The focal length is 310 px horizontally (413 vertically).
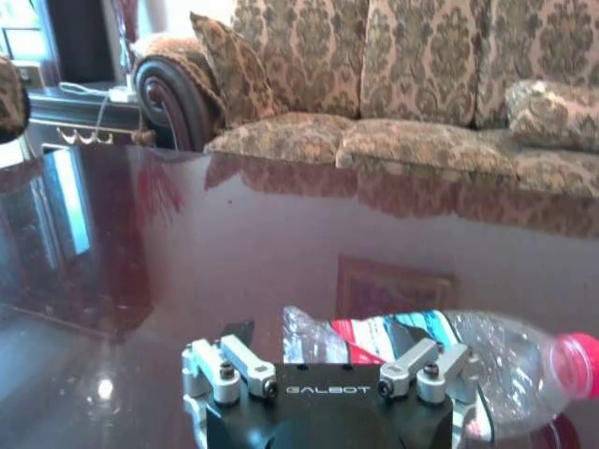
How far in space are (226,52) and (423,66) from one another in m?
0.925

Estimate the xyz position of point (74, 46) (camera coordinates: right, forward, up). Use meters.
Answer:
(-1.544, 2.053, 0.945)

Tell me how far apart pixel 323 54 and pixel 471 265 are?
4.532ft

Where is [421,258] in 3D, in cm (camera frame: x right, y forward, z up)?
(16.6, 42.1, -2.8)

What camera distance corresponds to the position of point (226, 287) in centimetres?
36.6

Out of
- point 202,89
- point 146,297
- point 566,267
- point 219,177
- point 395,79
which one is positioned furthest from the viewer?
point 395,79

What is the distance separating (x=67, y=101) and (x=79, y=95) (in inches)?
2.75

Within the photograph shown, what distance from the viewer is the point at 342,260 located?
413 mm

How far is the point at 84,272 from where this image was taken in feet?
1.260

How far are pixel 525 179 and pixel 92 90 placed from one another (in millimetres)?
2002

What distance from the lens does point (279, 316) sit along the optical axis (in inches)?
12.89

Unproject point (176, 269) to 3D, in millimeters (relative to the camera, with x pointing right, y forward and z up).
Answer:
(-162, 392, -37)

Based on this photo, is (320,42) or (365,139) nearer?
(365,139)

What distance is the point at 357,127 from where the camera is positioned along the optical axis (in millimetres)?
1296

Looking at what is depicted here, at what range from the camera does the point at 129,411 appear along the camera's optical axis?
239 millimetres

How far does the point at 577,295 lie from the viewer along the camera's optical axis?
362 mm

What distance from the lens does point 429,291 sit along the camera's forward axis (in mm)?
365

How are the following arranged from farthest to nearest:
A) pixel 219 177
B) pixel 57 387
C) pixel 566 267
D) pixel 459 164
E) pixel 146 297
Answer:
pixel 459 164 > pixel 219 177 > pixel 566 267 > pixel 146 297 > pixel 57 387

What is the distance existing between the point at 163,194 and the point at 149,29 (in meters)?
2.105

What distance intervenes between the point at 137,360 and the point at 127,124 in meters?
1.397

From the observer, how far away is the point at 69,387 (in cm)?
25.4

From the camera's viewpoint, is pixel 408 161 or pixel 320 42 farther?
pixel 320 42
